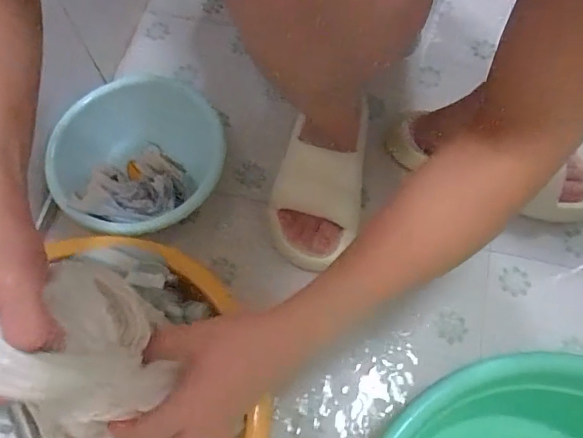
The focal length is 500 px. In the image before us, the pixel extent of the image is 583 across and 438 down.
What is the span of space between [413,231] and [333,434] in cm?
34.3

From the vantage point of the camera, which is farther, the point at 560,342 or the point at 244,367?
the point at 560,342

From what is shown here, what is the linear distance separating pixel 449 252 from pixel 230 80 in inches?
21.70

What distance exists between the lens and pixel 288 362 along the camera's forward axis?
0.343 metres

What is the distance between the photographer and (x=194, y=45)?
81.7cm

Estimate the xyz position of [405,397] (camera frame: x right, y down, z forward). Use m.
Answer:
(0.136, 0.212, 0.591)

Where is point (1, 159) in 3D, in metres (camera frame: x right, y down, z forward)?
(-0.169, -0.035, 0.289)

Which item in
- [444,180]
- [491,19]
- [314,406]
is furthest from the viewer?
[491,19]

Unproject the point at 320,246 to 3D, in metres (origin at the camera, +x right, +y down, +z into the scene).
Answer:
(0.037, 0.035, 0.631)

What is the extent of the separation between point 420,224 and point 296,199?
309mm

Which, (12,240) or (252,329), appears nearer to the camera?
(12,240)

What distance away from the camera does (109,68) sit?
2.441 ft

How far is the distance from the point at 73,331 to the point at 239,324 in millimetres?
118

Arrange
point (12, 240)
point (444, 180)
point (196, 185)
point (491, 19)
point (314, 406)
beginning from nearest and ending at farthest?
point (12, 240) < point (444, 180) < point (314, 406) < point (196, 185) < point (491, 19)

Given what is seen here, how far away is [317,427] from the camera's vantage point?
582 millimetres

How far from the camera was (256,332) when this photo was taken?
0.354 metres

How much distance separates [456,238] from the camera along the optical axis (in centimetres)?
33.8

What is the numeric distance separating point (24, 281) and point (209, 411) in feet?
0.497

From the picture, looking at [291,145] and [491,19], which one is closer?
[291,145]

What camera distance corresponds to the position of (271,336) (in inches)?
13.85

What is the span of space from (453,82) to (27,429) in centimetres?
69.8

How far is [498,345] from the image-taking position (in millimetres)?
595

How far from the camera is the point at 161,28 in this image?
83.2cm
